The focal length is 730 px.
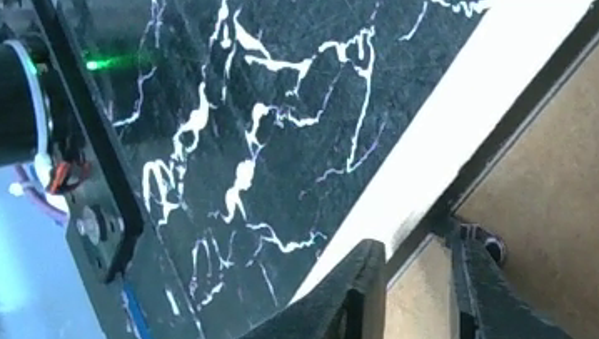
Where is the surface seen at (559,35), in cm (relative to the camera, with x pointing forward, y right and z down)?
(11.7, 4.4, -2.3)

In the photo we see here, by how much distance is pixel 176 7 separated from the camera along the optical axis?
0.273m

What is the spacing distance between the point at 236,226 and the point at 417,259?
112mm

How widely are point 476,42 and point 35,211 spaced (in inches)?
17.07

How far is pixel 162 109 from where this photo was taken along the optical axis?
302mm

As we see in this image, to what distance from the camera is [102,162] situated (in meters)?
0.364

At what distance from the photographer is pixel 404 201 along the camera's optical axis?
0.164 m

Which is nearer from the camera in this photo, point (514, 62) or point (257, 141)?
point (514, 62)

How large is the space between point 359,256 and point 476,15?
0.183 ft

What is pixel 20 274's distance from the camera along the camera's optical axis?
0.604 m

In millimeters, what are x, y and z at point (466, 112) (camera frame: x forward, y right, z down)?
(142, 33, -11)

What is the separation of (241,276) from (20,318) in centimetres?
42.8

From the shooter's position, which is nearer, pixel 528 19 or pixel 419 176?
pixel 528 19

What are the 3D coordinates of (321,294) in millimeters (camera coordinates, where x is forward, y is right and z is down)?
(111, 4, 19)

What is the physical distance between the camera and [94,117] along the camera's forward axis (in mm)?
373

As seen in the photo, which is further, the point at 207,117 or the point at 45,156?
the point at 45,156

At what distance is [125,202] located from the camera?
1.175ft

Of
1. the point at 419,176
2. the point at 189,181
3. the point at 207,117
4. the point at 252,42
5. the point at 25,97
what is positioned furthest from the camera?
the point at 25,97

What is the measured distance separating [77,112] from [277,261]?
170 mm

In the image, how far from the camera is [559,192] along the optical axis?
0.126 metres

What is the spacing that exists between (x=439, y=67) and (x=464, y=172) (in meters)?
0.029

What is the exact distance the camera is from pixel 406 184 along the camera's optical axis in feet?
0.533

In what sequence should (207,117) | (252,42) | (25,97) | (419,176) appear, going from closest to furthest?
1. (419,176)
2. (252,42)
3. (207,117)
4. (25,97)
